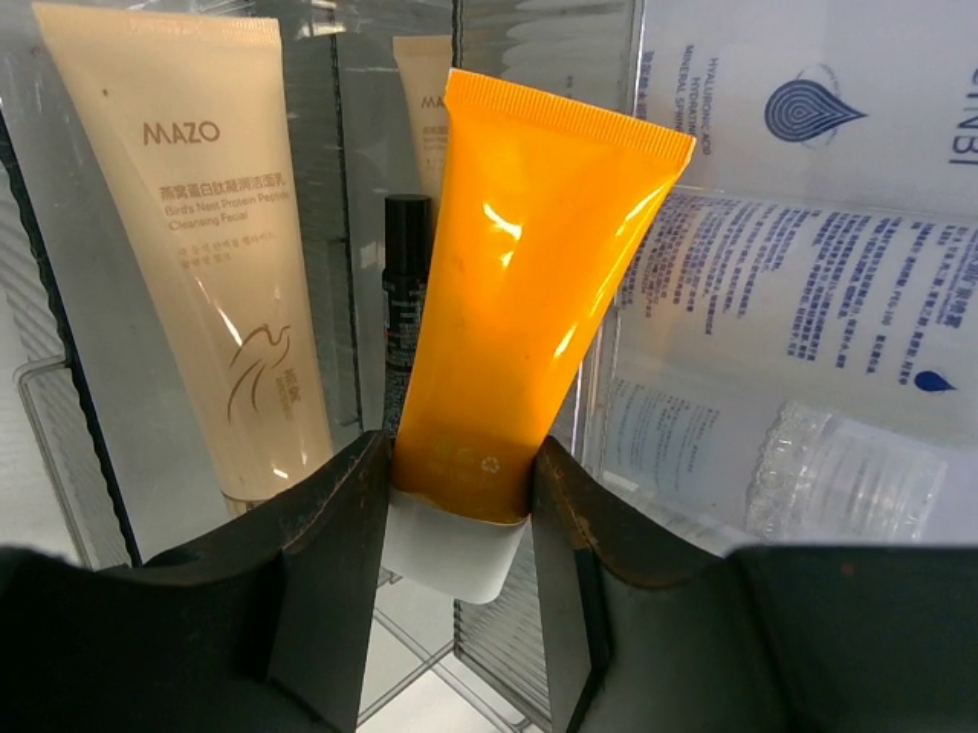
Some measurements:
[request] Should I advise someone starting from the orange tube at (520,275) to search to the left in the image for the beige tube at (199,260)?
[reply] yes
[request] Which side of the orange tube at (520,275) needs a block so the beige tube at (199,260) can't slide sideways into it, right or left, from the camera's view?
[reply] left
